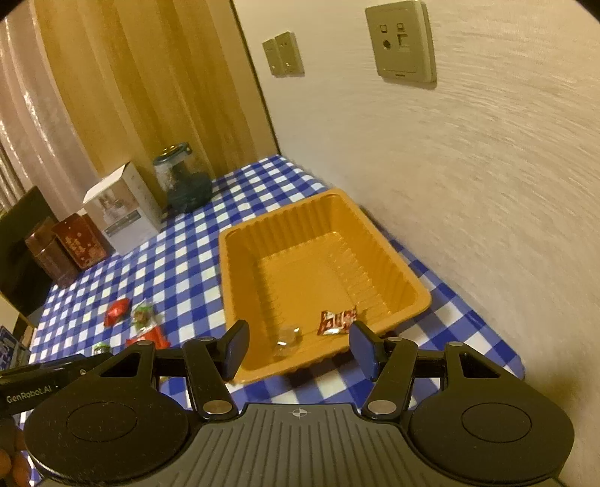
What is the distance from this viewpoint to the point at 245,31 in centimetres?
53.9

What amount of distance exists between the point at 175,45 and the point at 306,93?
0.405 meters

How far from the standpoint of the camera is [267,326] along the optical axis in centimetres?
36.8

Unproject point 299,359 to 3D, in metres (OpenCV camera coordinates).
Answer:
(0.002, 0.094, 0.253)

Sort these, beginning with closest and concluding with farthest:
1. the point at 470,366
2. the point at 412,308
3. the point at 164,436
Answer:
the point at 164,436 → the point at 470,366 → the point at 412,308

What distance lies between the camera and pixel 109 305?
1.654 ft

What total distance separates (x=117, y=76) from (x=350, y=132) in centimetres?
60.8

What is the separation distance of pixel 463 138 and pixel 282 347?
30.7 centimetres

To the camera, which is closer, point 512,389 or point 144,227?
point 512,389

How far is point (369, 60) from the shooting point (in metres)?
0.261

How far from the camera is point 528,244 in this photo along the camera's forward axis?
0.612ft

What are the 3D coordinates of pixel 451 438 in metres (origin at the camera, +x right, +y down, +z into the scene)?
(0.032, 0.037, 0.043)

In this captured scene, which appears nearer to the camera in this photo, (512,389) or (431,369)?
(512,389)

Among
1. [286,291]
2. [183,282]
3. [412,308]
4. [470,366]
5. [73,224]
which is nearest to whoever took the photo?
[470,366]

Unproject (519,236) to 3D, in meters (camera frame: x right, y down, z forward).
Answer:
(0.199, -0.020, 0.195)

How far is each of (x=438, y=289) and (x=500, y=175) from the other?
0.183 meters

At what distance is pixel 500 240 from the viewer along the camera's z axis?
220 millimetres

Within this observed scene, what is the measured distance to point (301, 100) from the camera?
1.628 feet

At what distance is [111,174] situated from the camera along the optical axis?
0.568 meters

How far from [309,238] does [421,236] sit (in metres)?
0.189

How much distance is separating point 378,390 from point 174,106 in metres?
0.774

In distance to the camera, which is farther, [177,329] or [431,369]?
[177,329]

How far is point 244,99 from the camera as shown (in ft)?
2.206
